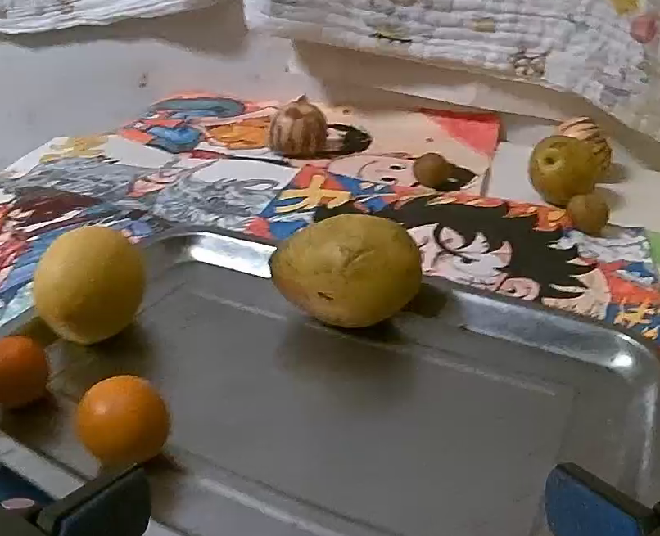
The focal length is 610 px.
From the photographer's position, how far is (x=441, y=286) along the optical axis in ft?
1.022

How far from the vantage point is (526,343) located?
28.6cm

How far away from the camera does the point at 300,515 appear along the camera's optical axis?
0.661ft

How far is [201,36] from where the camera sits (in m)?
0.632

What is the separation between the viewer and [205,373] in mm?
273

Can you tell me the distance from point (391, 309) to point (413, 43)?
0.334 m

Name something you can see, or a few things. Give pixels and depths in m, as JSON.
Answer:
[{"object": "table", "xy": [628, 191], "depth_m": 0.471}, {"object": "shiny metal tray", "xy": [423, 453], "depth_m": 0.227}]

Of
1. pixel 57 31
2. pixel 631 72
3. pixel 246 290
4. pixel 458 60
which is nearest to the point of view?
pixel 246 290

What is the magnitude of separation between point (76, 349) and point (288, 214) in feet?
0.596

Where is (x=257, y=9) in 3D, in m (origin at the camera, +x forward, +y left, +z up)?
(0.516, 0.066, 0.234)

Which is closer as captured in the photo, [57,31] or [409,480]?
[409,480]

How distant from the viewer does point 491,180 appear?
48.7cm

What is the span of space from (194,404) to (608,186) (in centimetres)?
39.4

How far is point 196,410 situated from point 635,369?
0.199 m

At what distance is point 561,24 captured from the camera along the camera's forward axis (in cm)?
47.2

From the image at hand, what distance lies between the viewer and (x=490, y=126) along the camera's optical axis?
22.06 inches

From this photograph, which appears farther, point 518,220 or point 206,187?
point 206,187

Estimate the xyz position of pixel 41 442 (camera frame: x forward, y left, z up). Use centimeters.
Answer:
(23.1, 12.3, -7.1)
